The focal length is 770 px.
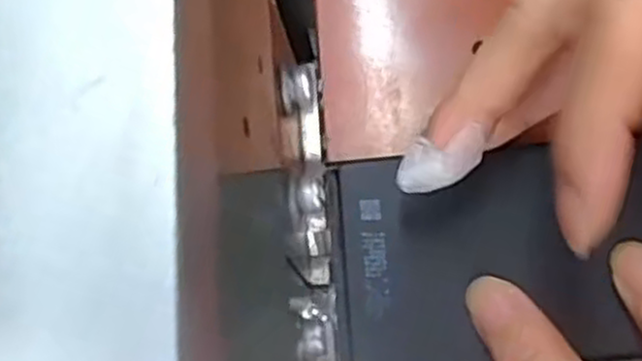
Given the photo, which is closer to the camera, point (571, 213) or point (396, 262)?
point (571, 213)

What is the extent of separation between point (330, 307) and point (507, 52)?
7.3cm

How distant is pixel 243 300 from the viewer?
12.7 centimetres

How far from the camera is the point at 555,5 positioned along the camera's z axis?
156 millimetres

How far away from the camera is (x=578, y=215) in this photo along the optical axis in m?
0.134

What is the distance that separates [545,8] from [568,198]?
1.78 inches

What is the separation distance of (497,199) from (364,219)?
0.033 metres

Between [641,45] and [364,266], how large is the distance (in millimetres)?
85

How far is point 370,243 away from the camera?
0.613ft

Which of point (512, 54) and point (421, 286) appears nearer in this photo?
point (512, 54)

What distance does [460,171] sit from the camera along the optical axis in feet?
0.546

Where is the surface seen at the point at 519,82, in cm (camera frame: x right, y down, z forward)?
(4.2, -2.1, 16.0)

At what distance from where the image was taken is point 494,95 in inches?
6.35

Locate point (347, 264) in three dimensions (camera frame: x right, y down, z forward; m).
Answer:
(0.007, 0.020, 0.188)

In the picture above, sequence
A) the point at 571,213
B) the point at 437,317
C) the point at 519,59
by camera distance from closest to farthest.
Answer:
the point at 571,213
the point at 519,59
the point at 437,317

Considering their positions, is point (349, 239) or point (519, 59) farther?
point (349, 239)

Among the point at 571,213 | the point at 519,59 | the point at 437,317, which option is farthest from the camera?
the point at 437,317

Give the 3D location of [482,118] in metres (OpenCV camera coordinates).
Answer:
(0.034, -0.013, 0.162)

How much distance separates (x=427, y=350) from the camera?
0.179 meters

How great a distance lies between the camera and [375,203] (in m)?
0.189

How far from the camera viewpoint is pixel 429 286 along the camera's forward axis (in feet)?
0.599
